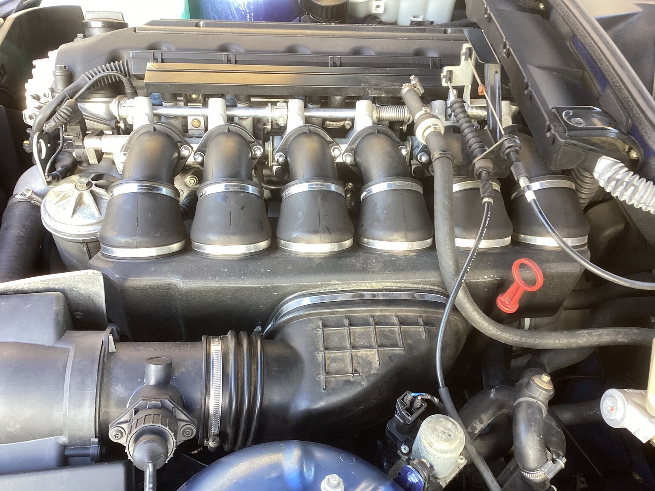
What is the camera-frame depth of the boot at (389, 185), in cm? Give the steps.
Edge pixels: (385, 134), (391, 252)
True span parallel to the image plane ≈ 15.1 cm
Span in pixels = sqrt((391 - 385)^2 + (252 - 134)^2) = 118 px
Focal length ≈ 590 px
Depth = focal length * true span / span in pixels = 590 * 15.1 / 118 = 75.5 cm
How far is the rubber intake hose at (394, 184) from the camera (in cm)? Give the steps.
Edge pixels: (385, 133), (391, 252)
True span parallel to the image plane ≈ 15.1 cm
Span in pixels = sqrt((391 - 385)^2 + (252 - 133)^2) = 119 px
Depth = focal length * true span / span in pixels = 590 * 15.1 / 119 = 74.9 cm
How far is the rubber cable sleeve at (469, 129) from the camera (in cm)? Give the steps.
Edge pixels: (453, 99), (480, 155)
True span parallel to the image plane ≈ 7.9 cm
Span in pixels = sqrt((480 - 453)^2 + (155 - 99)^2) = 62 px
Depth = focal length * true span / span in pixels = 590 * 7.9 / 62 = 75.2 cm
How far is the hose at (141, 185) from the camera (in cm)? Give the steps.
Edge pixels: (149, 124), (141, 259)
True span parallel to the image plane ≈ 16.3 cm
Span in pixels = sqrt((149 - 141)^2 + (259 - 124)^2) = 135 px
Depth = focal length * true span / span in pixels = 590 * 16.3 / 135 = 71.2 cm
